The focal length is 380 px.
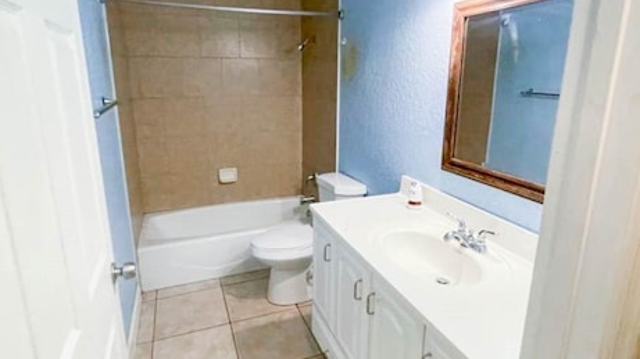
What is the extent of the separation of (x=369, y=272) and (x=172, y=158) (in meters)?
2.22

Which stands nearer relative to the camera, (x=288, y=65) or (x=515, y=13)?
(x=515, y=13)

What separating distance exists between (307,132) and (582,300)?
9.25 feet

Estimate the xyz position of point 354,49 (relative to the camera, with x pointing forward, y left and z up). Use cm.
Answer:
(231, -21, 81)

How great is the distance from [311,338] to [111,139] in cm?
154

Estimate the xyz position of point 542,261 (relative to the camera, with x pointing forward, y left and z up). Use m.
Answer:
(0.54, -0.32, -0.12)

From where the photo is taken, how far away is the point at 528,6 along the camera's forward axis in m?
1.28

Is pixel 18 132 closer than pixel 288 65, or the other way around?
pixel 18 132

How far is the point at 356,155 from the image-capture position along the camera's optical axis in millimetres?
2438

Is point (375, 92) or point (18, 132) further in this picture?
point (375, 92)

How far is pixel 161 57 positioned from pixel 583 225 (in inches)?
116

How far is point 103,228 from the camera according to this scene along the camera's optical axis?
1.02 m

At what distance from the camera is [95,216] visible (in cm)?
94

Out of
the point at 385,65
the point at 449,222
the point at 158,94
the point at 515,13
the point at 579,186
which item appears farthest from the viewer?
the point at 158,94

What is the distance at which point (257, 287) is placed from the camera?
264 centimetres

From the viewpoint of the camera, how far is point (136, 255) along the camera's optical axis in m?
2.51

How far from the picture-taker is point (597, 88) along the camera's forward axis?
436mm

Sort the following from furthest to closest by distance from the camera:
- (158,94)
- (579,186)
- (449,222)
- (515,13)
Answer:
(158,94) > (449,222) > (515,13) > (579,186)

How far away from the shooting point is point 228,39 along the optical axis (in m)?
2.93

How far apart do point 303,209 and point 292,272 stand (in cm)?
94

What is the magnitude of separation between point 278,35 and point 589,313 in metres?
3.00

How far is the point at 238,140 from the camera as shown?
319 centimetres

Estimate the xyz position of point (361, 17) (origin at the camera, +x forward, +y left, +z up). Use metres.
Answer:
(2.19, -0.25, 0.96)
